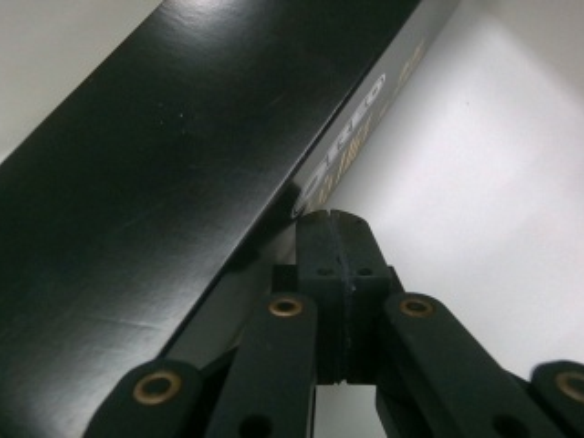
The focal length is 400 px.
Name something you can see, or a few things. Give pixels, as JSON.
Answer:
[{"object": "box", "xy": [130, 219]}]

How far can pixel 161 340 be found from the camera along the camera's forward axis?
0.207ft

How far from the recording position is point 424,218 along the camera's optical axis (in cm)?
13.1

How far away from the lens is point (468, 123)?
0.469ft

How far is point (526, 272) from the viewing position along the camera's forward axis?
127 mm

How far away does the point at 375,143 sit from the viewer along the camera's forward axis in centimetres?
14.0

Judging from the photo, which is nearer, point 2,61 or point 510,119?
point 2,61

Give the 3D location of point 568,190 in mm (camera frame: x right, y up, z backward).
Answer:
(95, 10, -135)

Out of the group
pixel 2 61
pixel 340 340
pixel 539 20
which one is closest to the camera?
pixel 340 340

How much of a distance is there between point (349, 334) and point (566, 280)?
92 millimetres

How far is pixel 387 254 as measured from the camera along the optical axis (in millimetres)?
127

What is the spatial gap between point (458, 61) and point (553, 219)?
0.068 meters

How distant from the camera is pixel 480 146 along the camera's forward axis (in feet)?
0.459

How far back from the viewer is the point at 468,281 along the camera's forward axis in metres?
0.125

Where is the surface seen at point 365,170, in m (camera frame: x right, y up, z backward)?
(0.025, 0.017, -0.136)

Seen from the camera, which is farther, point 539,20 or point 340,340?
point 539,20

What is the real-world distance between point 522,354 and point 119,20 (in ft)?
0.540
